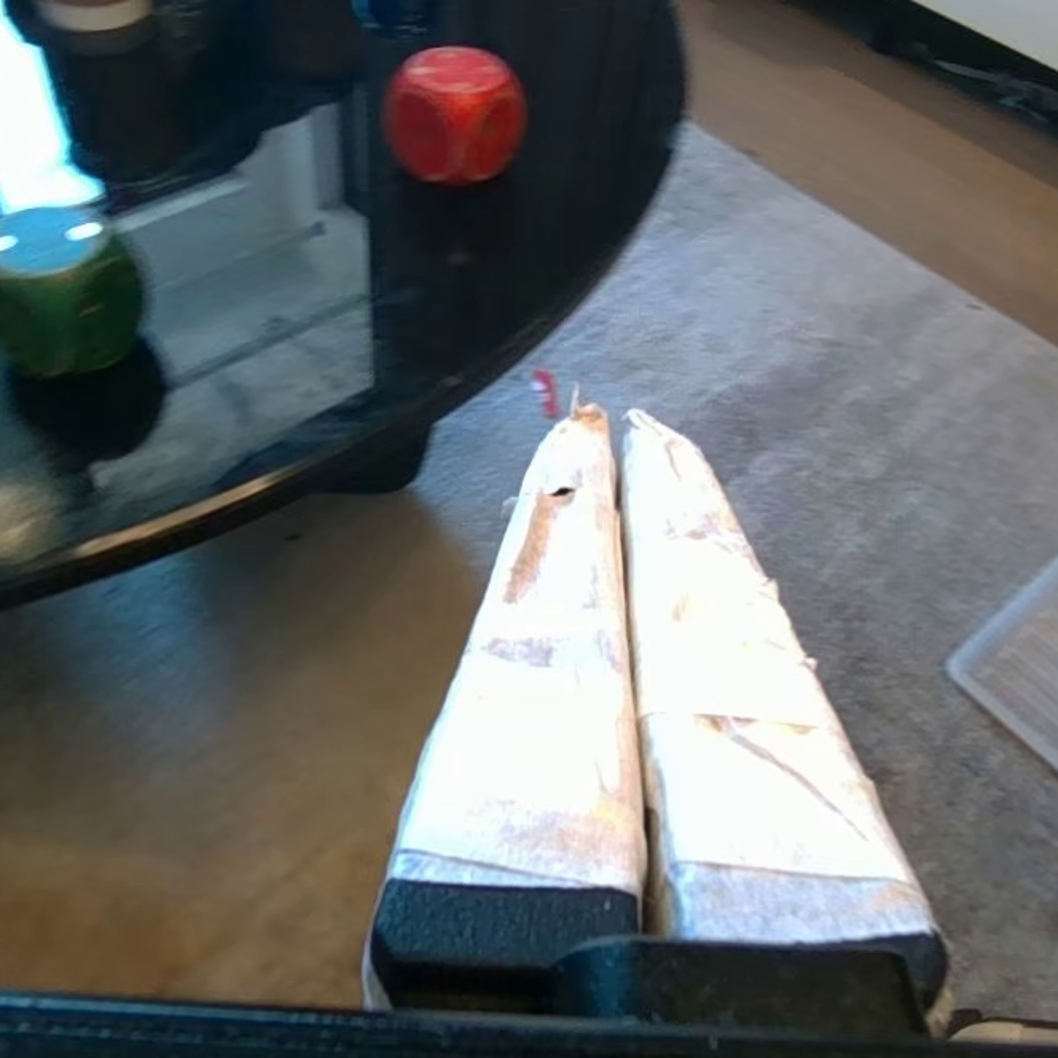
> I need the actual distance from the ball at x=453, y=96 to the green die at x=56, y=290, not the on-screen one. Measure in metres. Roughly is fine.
Best guess: 0.20 metres.
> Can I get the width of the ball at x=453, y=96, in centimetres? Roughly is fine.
Just about 7 centimetres.
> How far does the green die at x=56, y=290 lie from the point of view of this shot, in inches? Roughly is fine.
It's 15 inches away.
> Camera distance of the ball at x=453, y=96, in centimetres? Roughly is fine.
About 47 centimetres.
